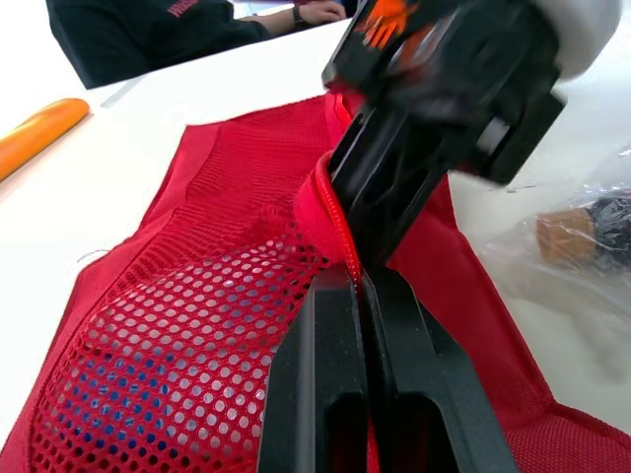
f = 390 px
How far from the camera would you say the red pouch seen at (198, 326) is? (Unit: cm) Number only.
12

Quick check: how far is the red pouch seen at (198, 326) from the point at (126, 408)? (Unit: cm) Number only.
3

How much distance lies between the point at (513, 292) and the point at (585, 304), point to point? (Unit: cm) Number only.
2

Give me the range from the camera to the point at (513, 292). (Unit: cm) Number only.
14

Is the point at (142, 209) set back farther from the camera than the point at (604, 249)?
yes

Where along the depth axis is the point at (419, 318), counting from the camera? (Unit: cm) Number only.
7

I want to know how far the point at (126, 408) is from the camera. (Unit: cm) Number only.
11

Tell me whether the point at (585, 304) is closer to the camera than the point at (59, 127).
yes

